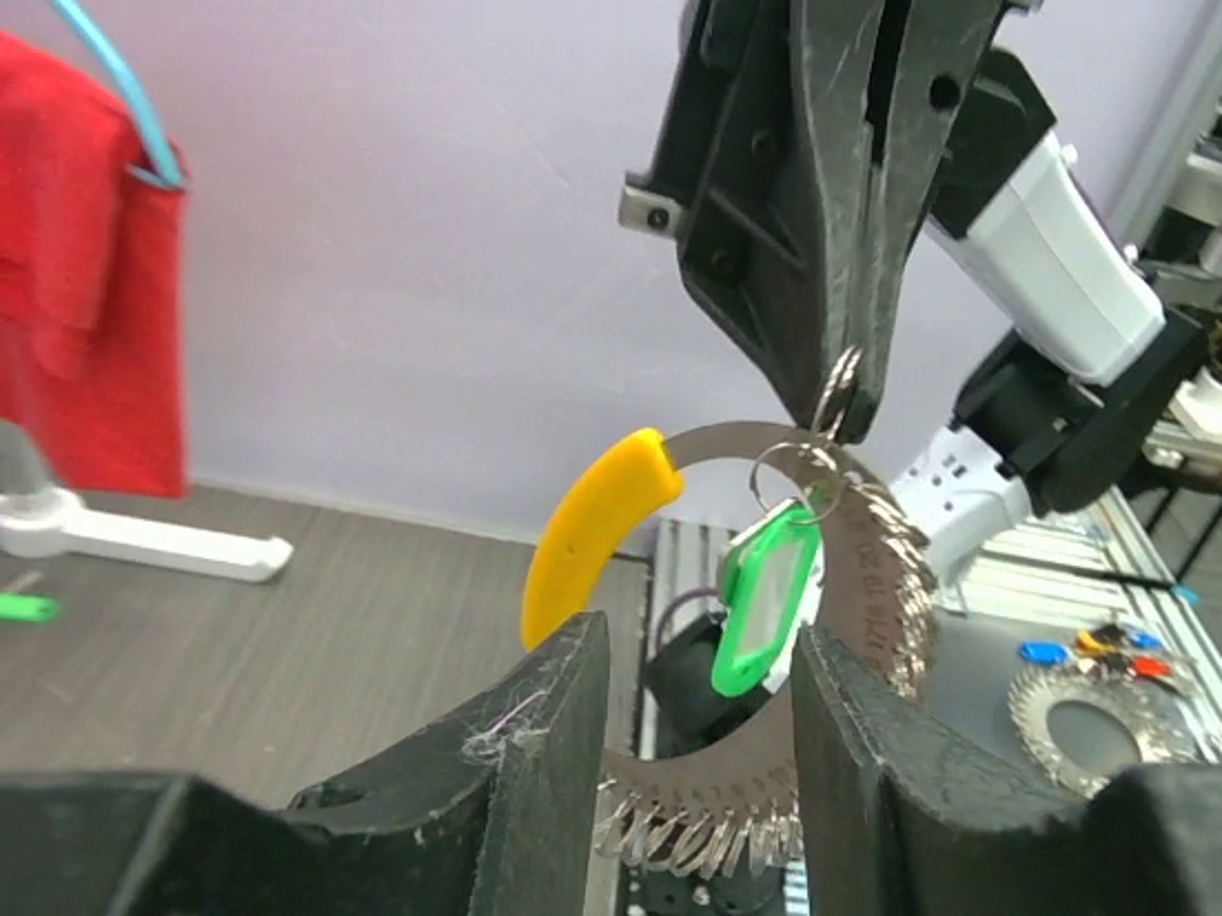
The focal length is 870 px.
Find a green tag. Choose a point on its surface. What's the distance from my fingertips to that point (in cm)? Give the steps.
Where the fingertips would meet: pixel (697, 635), depth ≈ 14.9 cm
Green tag: pixel (764, 597), depth ≈ 17.2 cm
Forward = object depth - fingertip depth = 17.2 - 14.9 = 2.3 cm
Right of the fingertips ≈ 1.3 cm
Down from the fingertips ≈ -0.5 cm
Straight-line distance = √(forward² + right² + down²) = √(2.3² + 1.3² + (-0.5)²) = 2.7 cm
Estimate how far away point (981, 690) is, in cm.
77.1
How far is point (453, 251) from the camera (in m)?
0.693
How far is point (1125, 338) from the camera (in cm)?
44.5
